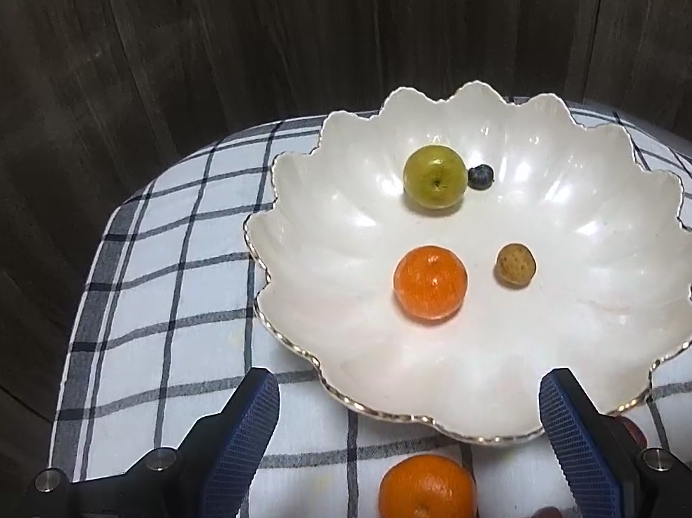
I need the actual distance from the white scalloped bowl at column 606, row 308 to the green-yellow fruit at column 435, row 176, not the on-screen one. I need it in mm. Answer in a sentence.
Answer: The white scalloped bowl at column 606, row 308 and the green-yellow fruit at column 435, row 176 sit about 151 mm from each other.
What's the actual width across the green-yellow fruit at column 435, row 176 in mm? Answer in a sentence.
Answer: Edge to edge, the green-yellow fruit at column 435, row 176 spans 47 mm.
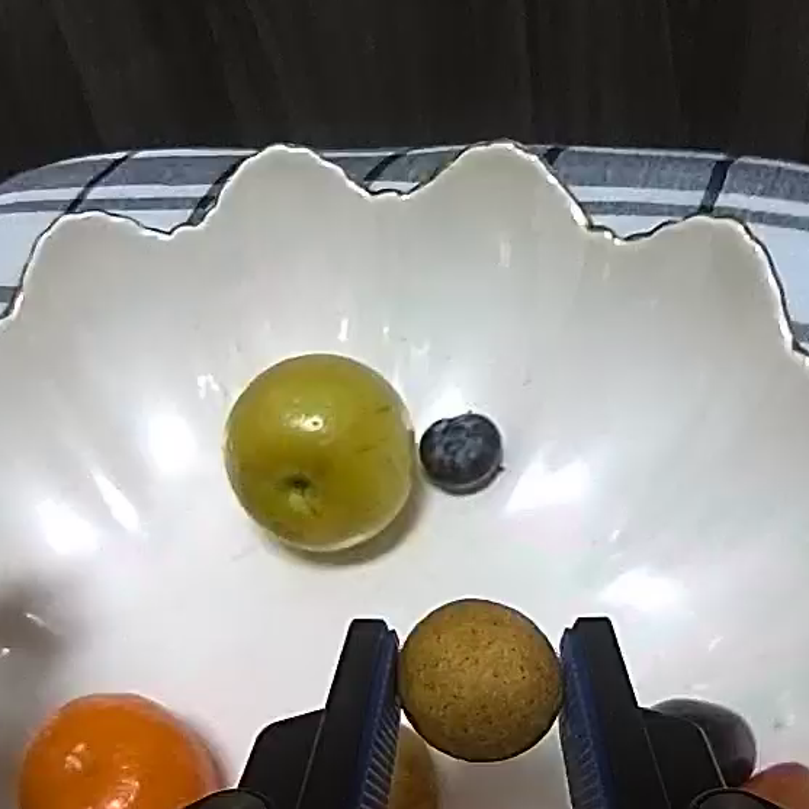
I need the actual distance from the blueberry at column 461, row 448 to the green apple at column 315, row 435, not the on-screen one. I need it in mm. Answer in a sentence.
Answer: The blueberry at column 461, row 448 and the green apple at column 315, row 435 sit about 44 mm from each other.
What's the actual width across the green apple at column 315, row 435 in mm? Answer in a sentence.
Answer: Edge to edge, the green apple at column 315, row 435 spans 46 mm.
